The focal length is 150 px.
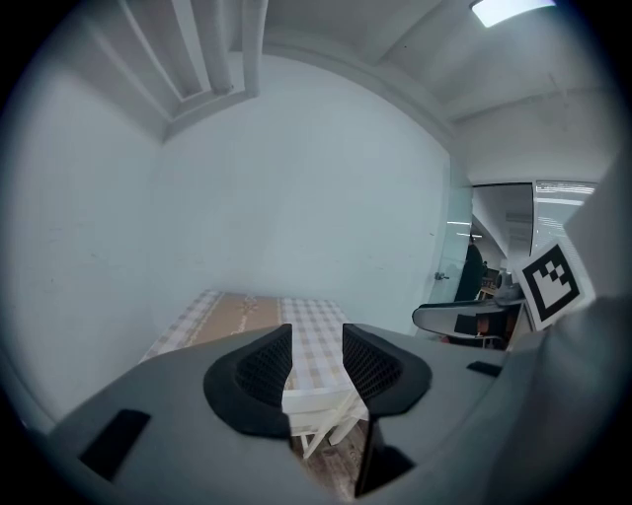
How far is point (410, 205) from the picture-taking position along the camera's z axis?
1185 mm

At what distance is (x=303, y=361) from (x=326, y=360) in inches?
3.07

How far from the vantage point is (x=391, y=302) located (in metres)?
1.273

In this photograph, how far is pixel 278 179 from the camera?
0.812 metres

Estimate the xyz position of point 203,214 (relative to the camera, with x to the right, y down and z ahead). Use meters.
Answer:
(-0.655, -0.214, 0.703)

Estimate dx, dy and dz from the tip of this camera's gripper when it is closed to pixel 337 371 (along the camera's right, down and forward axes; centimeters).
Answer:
(4.4, 32.1, 28.6)

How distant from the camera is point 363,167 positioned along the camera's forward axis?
38.51 inches

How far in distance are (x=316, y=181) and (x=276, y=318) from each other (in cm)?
80.4

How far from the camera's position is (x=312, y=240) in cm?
94.0

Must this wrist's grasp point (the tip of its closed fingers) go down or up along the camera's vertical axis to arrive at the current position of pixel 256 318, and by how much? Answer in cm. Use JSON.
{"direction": "down", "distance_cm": 23.3}

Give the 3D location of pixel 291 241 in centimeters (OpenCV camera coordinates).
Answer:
(-17.5, -6.9, 89.7)

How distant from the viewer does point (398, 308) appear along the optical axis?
132.9 centimetres

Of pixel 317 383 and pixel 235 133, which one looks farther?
pixel 235 133

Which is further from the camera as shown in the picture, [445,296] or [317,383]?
[445,296]

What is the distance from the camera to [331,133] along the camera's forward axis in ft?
2.820

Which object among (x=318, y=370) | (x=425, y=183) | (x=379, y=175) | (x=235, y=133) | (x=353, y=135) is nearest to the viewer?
(x=318, y=370)

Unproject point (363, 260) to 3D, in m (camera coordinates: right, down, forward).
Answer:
(0.324, 0.064, 1.097)

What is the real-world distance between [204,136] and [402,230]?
158.0 centimetres

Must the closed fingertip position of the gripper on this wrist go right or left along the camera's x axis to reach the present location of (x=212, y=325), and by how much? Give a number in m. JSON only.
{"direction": "left", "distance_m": 0.412}

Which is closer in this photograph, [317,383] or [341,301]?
[317,383]

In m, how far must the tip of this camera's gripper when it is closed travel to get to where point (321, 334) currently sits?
0.550

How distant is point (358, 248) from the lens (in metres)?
1.066

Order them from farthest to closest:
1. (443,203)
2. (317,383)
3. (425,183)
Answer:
1. (443,203)
2. (425,183)
3. (317,383)

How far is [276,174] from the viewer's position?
802 millimetres

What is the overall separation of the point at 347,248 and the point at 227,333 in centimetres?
84.6

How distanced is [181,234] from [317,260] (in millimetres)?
847

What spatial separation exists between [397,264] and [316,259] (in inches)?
29.46
